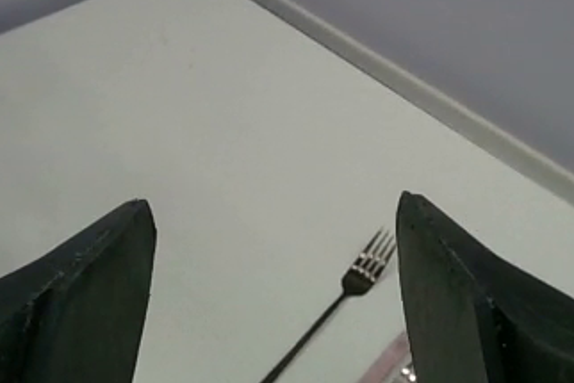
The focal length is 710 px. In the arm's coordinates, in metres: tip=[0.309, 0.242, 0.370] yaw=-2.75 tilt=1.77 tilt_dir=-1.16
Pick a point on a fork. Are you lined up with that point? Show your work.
Fork: at (373, 259)
Spot straight below the gripper: below the image
Gap right in the image ≈ 0.088 m
Gap up in the image ≈ 0.273 m
Image right, in the arm's axes = (cos(yaw), sin(yaw)) = (cos(-2.75), sin(-2.75)) = (-0.924, -0.382)
Image up, in the arm's axes = (-sin(yaw), cos(yaw)) = (0.382, -0.924)
Move = gap right × image right + gap up × image up = 0.088 × (-0.924, -0.382) + 0.273 × (0.382, -0.924) = (0.023, -0.286) m
Target = tip + move = (0.309, 0.242) + (0.023, -0.286) = (0.332, -0.044) m
Length of the move = √(0.023² + (-0.286)²) = 0.287 m
Lined up (within 0.02 m)? 0.287 ≥ 0.02, so no
